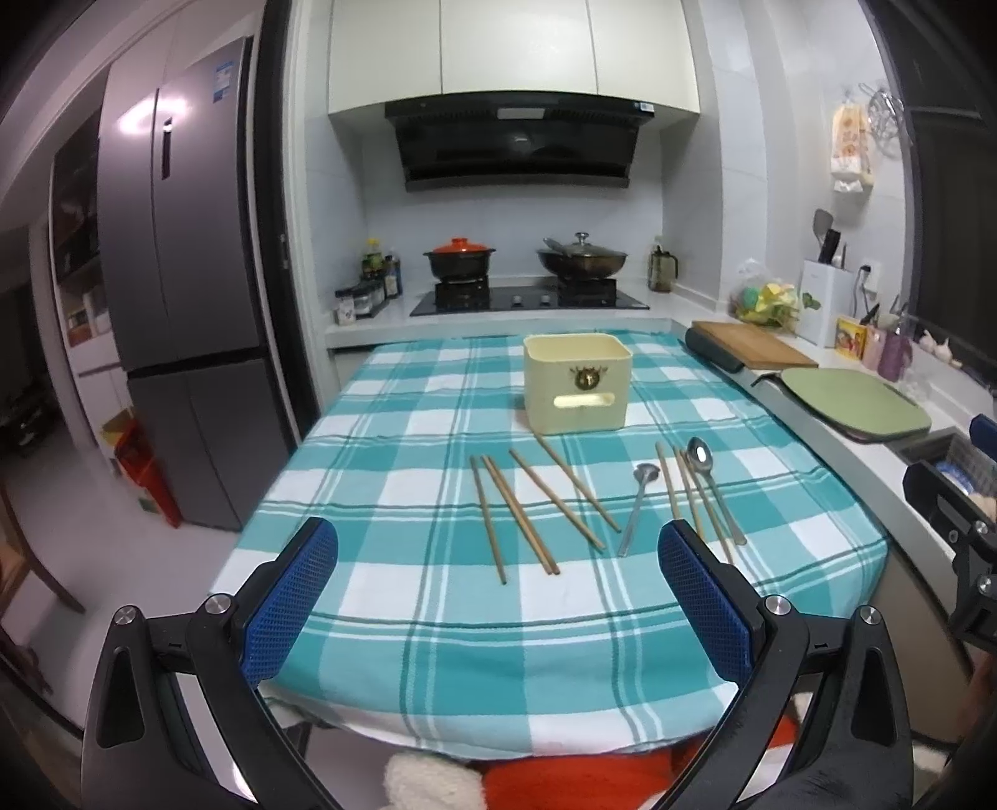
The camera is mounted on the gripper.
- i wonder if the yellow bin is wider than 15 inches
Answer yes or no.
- No.
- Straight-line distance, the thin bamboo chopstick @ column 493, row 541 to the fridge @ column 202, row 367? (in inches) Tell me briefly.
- About 46.7 inches apart.
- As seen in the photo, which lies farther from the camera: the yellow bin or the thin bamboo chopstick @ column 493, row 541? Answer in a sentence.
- The yellow bin sits farther back.
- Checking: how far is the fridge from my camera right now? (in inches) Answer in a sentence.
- I'd estimate 39.8 inches.
